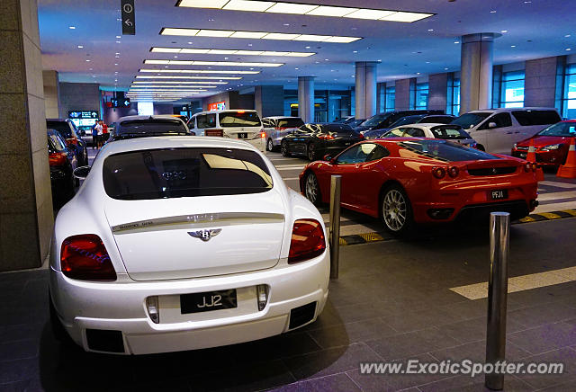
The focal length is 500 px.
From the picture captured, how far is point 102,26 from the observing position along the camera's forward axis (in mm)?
18781

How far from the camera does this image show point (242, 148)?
407 centimetres

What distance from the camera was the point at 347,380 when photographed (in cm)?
308

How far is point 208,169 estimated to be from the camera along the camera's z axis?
384 centimetres

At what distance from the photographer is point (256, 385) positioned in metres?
3.04

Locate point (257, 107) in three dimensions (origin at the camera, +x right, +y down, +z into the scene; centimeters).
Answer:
(-312, -917, 5153)

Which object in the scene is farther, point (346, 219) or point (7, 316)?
point (346, 219)

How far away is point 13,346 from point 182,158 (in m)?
1.81

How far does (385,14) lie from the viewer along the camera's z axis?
17.9m

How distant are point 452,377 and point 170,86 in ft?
168

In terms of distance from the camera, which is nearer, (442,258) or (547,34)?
(442,258)

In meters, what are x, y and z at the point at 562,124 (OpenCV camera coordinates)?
(7.94, -2.07, 14.43)

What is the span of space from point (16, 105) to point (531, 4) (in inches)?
649

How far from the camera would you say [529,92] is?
111ft

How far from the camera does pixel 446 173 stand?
6004 mm

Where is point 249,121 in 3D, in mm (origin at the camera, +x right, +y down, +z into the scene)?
(-1288, -2499, 16766)

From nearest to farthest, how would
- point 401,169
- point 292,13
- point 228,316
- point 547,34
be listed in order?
point 228,316
point 401,169
point 292,13
point 547,34

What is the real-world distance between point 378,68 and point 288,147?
64.2ft

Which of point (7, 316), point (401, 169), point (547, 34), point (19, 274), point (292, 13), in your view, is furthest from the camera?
point (547, 34)

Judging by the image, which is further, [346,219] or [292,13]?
[292,13]

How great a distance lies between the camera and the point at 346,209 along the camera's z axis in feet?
26.3

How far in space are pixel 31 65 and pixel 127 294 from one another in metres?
3.82

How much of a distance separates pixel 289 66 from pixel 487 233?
94.4ft
